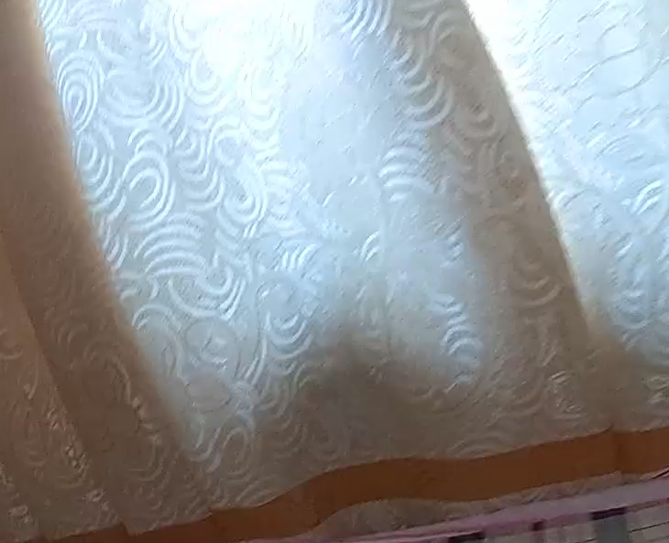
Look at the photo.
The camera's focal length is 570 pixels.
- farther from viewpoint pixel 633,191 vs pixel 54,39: Pixel 54,39.
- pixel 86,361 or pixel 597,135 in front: Pixel 597,135.
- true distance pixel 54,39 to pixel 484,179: 28.8 centimeters.
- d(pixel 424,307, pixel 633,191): 13.8 centimeters.
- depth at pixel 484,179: 28.9 centimeters.
